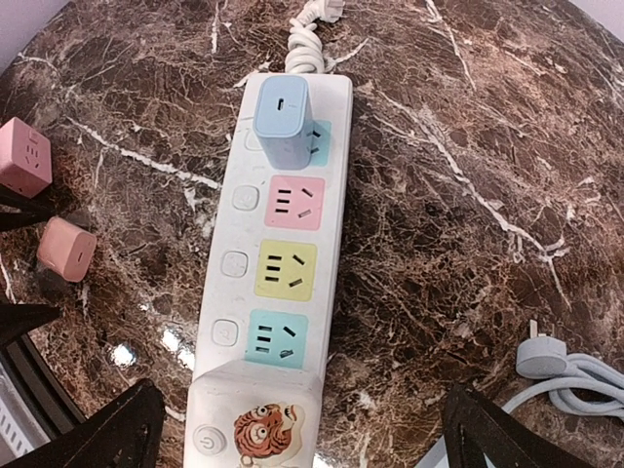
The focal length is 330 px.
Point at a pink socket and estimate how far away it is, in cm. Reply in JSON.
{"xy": [295, 197], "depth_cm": 20.4}
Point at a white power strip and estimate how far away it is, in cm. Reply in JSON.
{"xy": [267, 304], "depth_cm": 19.0}
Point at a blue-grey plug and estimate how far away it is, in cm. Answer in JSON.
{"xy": [283, 119], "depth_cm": 17.0}
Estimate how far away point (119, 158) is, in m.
0.261
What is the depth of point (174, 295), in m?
0.227
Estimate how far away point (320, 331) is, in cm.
18.4
